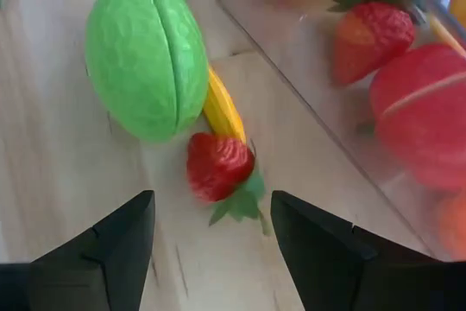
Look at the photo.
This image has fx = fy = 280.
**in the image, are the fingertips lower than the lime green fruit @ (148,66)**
yes

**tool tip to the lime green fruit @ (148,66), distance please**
0.057 metres

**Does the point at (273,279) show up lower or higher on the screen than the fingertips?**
lower

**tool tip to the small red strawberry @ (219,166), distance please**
0.015 metres

